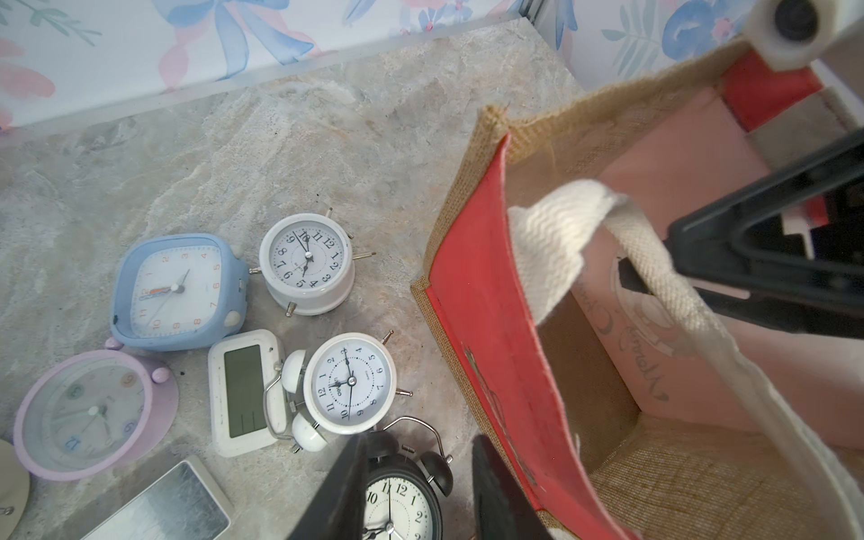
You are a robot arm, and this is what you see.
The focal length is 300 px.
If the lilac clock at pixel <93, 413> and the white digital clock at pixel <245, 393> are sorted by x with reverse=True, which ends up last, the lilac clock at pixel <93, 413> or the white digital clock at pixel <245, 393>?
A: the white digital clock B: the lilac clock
B
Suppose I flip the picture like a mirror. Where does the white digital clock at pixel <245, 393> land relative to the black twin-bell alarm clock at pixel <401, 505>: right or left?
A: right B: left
A
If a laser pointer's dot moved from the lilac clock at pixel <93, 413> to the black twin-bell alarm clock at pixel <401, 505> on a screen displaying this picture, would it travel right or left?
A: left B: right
B
